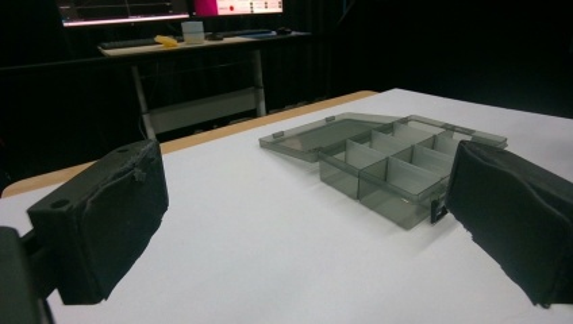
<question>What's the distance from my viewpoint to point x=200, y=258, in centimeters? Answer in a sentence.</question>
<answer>The camera is separated from point x=200, y=258 by 25.6cm.</answer>
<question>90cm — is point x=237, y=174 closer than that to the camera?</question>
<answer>yes</answer>
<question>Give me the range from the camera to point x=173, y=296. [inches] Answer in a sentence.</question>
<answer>The distance from the camera to point x=173, y=296 is 8.7in.</answer>
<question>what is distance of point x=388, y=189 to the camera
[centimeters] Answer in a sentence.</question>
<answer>The range from the camera to point x=388, y=189 is 27.0cm.</answer>
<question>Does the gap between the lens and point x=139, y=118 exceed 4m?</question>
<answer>no</answer>
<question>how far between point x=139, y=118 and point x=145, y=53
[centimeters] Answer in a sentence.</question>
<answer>distance from point x=139, y=118 to point x=145, y=53 is roughly 71.9cm</answer>
